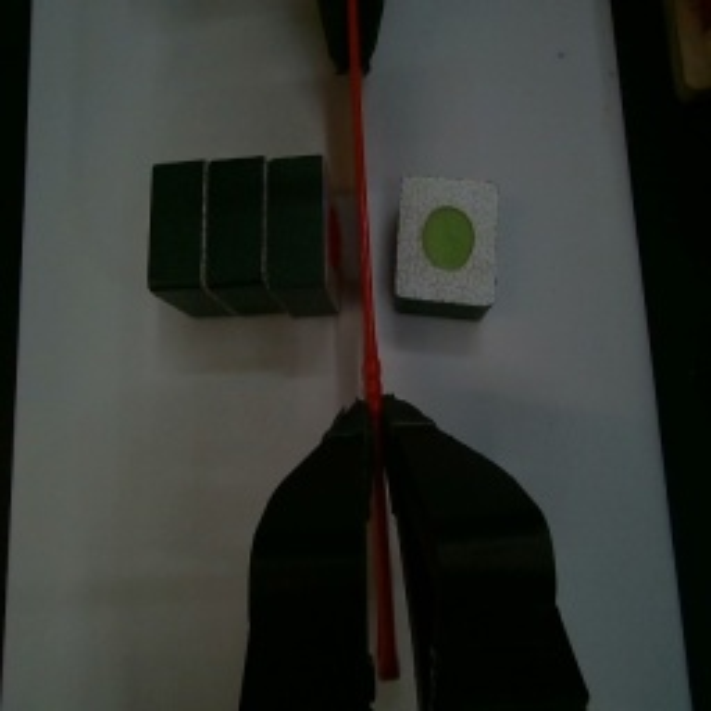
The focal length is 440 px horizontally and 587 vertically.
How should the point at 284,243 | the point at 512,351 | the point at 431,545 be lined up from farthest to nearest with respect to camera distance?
the point at 512,351 → the point at 284,243 → the point at 431,545

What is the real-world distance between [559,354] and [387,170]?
0.081 m

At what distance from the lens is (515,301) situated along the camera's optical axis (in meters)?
0.157

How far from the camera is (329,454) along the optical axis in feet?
0.324

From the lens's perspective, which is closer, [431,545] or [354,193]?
[431,545]

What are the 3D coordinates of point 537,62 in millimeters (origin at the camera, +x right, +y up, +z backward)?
(69, 85, -166)

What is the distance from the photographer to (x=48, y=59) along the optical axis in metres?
0.181

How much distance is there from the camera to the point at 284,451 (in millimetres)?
158

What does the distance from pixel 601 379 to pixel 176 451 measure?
155 millimetres

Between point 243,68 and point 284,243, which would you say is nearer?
point 284,243

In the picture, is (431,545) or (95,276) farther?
(95,276)

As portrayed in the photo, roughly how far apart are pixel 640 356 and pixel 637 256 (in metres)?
0.027

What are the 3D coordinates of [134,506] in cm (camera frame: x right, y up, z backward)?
(-8.3, -4.2, -16.0)

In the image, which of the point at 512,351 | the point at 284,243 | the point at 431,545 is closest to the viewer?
the point at 431,545

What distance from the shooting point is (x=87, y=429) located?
164mm

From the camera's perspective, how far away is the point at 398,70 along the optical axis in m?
0.169

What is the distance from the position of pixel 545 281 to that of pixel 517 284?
0.010m

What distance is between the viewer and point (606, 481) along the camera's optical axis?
5.85 inches

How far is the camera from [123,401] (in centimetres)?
16.4

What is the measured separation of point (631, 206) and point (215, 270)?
0.484ft

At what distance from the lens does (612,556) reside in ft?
0.480

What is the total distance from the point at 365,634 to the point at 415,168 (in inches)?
5.14

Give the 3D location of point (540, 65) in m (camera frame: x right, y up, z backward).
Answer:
(0.070, 0.084, -0.165)
